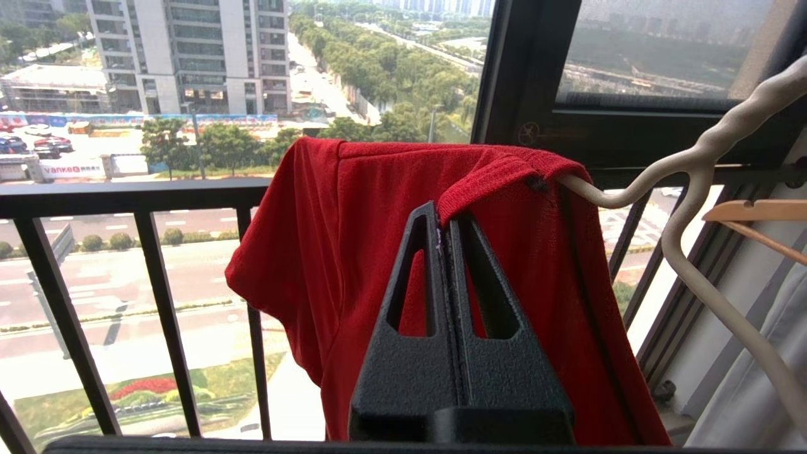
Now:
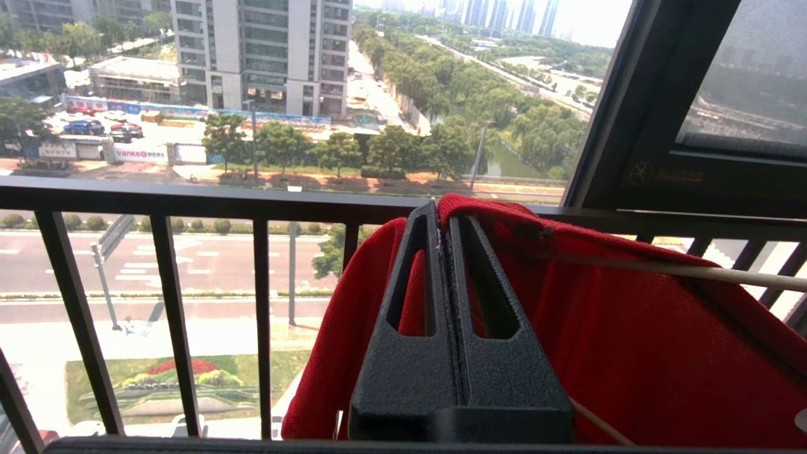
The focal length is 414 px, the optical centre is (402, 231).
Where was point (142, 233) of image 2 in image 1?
[84, 254]
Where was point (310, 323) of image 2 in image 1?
[276, 326]
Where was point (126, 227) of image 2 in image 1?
[67, 247]
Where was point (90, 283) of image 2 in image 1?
[31, 313]
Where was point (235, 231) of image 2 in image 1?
[188, 240]
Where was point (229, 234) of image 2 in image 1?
[182, 245]
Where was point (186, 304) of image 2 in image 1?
[143, 322]
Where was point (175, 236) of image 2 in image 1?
[124, 251]
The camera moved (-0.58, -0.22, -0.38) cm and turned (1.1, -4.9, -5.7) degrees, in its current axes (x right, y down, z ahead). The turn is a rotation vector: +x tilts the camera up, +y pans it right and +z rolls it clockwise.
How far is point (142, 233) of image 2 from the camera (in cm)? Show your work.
Same point in image 1: (84, 254)
Lens distortion: small
With the camera's turn undone = (84, 254) rotated by (-1.1, 4.9, 5.7) degrees = (136, 232)
Parallax in x = 136 − 142 = -6 px, too small to triangulate
Depth by eye ≈ 65.4 cm
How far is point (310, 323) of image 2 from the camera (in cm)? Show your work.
Same point in image 1: (276, 326)
Lens distortion: small
With the camera's turn undone = (276, 326) rotated by (-1.1, 4.9, 5.7) degrees = (304, 321)
Parallax in x = 304 − 310 = -6 px, too small to triangulate
Depth by eye ≈ 75.6 cm
